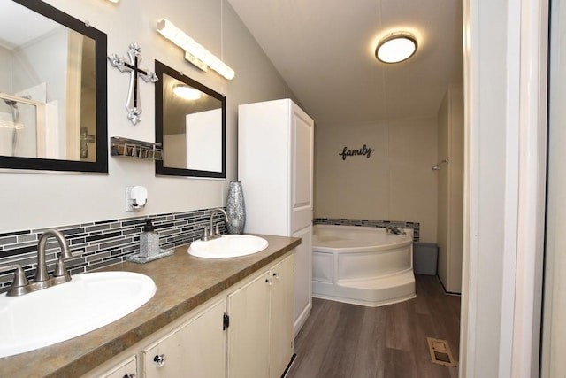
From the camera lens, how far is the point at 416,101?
3393mm

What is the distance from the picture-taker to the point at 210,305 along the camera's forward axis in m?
0.91

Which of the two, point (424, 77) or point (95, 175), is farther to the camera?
point (424, 77)

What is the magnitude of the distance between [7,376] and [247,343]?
85 centimetres

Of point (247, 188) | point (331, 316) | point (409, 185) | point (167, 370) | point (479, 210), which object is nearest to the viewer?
point (167, 370)

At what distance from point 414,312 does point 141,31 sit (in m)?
3.10

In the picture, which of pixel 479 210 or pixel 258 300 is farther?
pixel 258 300

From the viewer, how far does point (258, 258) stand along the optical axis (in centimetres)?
123

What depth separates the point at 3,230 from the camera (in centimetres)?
79

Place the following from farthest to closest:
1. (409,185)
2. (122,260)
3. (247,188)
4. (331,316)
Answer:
1. (409,185)
2. (331,316)
3. (247,188)
4. (122,260)

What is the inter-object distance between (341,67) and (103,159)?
7.84ft

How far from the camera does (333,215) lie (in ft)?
14.6

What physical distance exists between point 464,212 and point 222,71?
1.67m

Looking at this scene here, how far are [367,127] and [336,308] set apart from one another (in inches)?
116

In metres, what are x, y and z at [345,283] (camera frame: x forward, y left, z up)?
(2.81, -0.70, -1.06)

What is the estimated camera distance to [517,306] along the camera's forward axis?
79cm

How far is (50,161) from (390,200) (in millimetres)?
4144

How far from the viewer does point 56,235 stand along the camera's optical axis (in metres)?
0.76

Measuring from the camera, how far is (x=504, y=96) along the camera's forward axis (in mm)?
851

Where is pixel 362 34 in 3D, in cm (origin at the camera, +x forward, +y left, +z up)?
(212, -67, 130)

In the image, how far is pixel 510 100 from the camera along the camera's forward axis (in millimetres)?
818

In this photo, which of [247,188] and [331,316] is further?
[331,316]

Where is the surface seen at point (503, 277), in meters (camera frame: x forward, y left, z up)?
(0.84, -0.74, -0.30)
